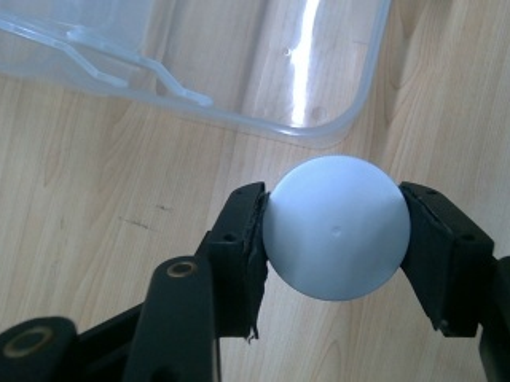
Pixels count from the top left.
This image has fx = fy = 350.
Select right or left: which side of the box at (x=260, y=66) is the white ball on in the image?
A: left
B: right
Answer: B
Which direction in the image, down or up, should the white ball be moved toward the box at (x=260, y=66)?
A: down
B: up
Answer: B
Does the white ball come in narrower than 6 centimetres?
A: Yes
B: No
Answer: A
If someone dragged the box at (x=260, y=66) to the white ball, would that drag bring the object closer to the camera or farther from it?
A: closer
B: farther
Answer: A
